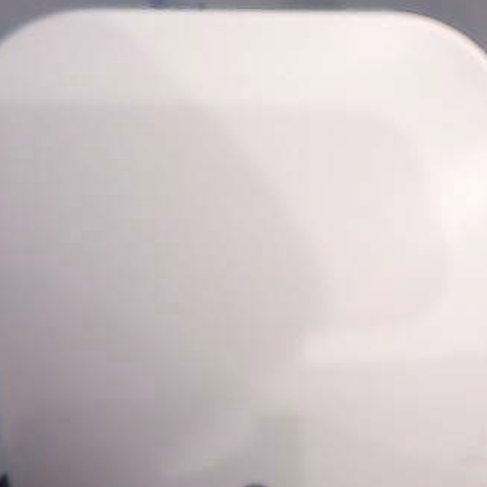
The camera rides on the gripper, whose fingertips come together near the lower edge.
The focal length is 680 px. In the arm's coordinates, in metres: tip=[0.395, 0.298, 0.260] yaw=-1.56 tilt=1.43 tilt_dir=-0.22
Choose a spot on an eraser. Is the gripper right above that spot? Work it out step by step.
Eraser: at (240, 282)
Going straight down, the gripper lands at: (267, 469)
Offset right in the image ~ -0.025 m
Offset up in the image ~ 0.011 m
Image right, in the arm's axes = (cos(yaw), sin(yaw)) = (cos(-1.56), sin(-1.56)) = (0.011, -1.000)
Image up, in the arm's axes = (-sin(yaw), cos(yaw)) = (1.000, 0.011)
Move = offset right * image right + offset up * image up = -0.025 * (0.011, -1.000) + 0.011 * (1.000, 0.011) = (0.011, 0.025) m
Target = tip + move = (0.395, 0.298) + (0.011, 0.025) = (0.406, 0.323) m
Distance to move = sqrt(0.011**2 + 0.025**2) = 0.027 m
Lined up (within 0.02 m)? 0.027 >= 0.02, so no
